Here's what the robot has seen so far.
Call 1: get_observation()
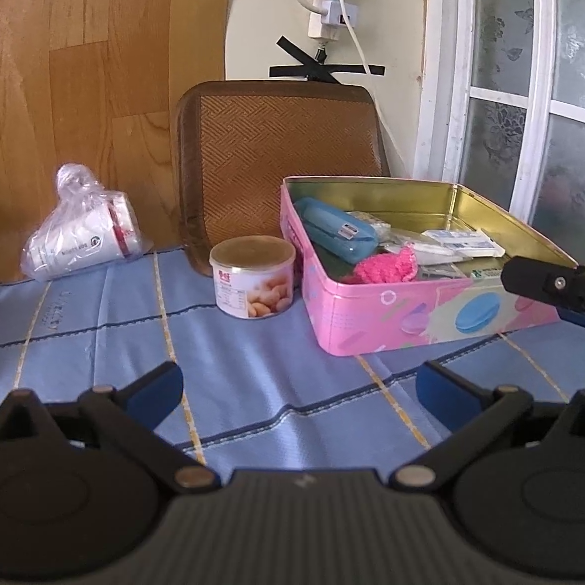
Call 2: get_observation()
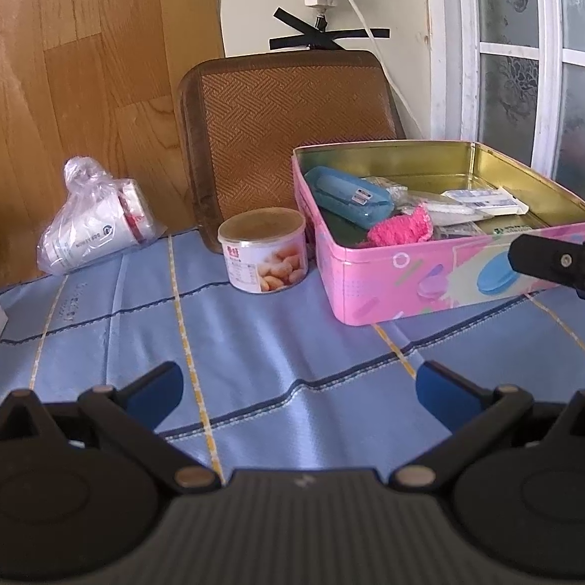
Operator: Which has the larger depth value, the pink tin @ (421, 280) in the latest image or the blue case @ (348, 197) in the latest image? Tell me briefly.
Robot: The farther one is the blue case.
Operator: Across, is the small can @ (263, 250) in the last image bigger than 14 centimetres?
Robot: No.
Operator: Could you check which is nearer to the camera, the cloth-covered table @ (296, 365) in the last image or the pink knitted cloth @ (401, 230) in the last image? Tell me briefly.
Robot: The cloth-covered table is closest.
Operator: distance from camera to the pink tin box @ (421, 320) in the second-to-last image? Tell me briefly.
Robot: 30.9 centimetres.
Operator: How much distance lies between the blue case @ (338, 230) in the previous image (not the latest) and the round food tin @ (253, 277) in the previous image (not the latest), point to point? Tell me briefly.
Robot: I'd say 15.3 centimetres.
